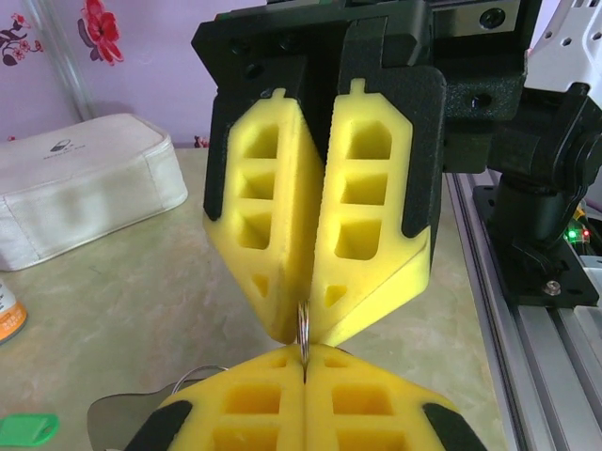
How far laterally do the gripper fingers have to travel to be aligned with the green-tagged key in centimetres? Round it.
left by 20 centimeters
How far is the green-tagged key displaced vertically from the end effector's aim, in the end effector frame in centimetres? Round it.
down by 18 centimeters
camera to the green-tagged key distance pls
(in centimetres) Round it.
about 26 centimeters
